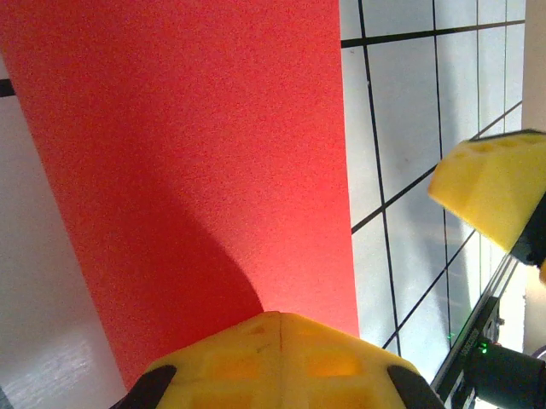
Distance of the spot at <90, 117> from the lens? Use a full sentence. The spot at <90, 117> has a depth from the camera of 93 mm.
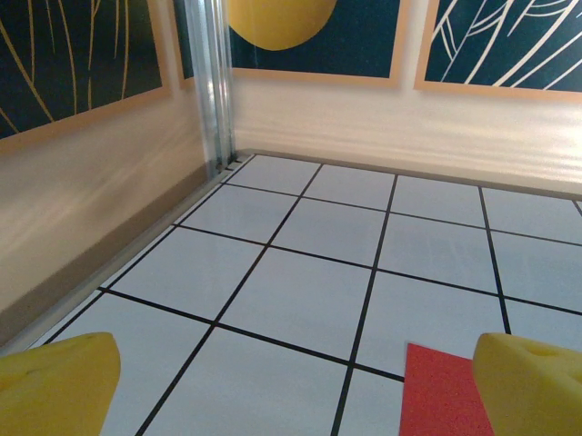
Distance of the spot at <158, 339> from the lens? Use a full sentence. The spot at <158, 339> has a depth from the camera of 248 mm.
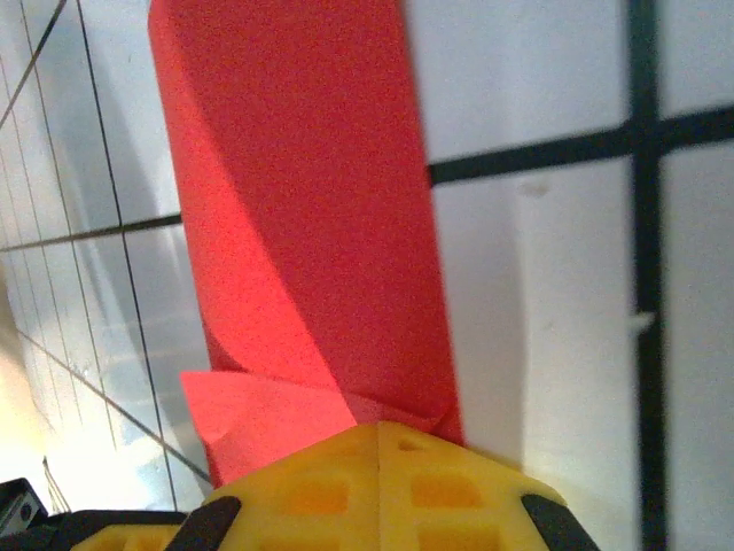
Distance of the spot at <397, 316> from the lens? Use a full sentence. The spot at <397, 316> has a depth from the camera of 83 mm.
